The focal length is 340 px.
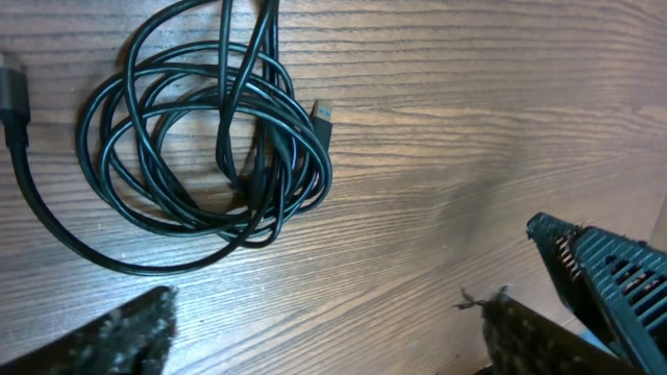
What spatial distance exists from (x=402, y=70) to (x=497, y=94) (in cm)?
12.2

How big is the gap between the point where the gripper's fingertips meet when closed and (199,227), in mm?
132

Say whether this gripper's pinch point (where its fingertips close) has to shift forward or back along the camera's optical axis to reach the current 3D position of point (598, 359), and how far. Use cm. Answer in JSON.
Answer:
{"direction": "back", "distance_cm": 3.5}

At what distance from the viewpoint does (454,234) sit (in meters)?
0.358

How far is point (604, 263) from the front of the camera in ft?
0.565

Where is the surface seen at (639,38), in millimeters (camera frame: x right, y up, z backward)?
(390, 192, -429)

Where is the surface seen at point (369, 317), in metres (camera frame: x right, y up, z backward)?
(0.034, -0.126, -0.329)

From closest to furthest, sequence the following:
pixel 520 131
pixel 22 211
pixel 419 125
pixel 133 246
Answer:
pixel 22 211 → pixel 133 246 → pixel 419 125 → pixel 520 131

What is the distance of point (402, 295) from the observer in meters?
0.345

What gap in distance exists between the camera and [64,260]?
0.187 m

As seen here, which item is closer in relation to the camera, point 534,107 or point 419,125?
point 419,125

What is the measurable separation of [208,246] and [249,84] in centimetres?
11.0

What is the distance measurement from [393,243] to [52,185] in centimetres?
25.1

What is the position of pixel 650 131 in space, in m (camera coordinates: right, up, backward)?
(0.505, 0.090, -0.535)

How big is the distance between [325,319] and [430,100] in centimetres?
21.1

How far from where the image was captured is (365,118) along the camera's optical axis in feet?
0.847

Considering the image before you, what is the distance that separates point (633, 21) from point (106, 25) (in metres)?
0.551

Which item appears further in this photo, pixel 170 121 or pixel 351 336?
pixel 351 336

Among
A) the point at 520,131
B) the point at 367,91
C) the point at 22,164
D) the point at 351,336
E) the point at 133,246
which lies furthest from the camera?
the point at 520,131

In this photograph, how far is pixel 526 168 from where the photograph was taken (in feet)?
1.279

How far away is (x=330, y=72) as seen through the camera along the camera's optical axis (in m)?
0.233

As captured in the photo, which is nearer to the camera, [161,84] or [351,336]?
[161,84]

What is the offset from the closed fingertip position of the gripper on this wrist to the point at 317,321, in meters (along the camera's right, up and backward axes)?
(-0.014, -0.083, -0.201)

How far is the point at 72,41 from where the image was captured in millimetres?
161

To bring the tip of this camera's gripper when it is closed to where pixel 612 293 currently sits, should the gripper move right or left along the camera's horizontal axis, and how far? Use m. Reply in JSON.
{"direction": "right", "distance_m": 0.142}

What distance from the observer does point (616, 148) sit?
1.610 feet

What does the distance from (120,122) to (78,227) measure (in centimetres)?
6.6
